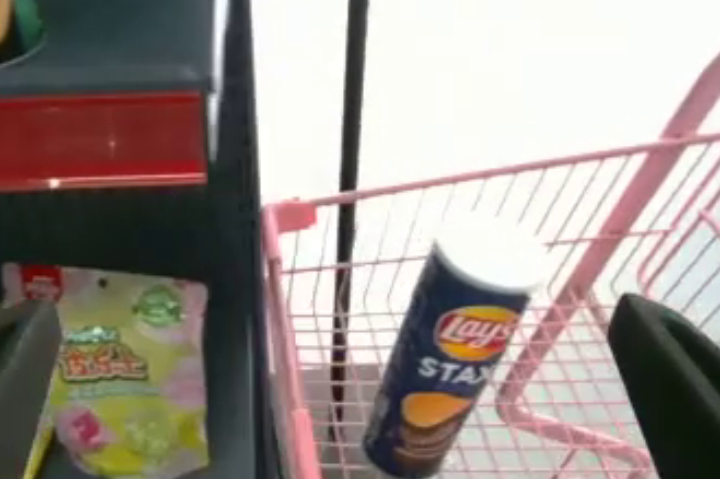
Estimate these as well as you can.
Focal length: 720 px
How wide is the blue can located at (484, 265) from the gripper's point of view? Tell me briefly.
About 6.6 cm across.
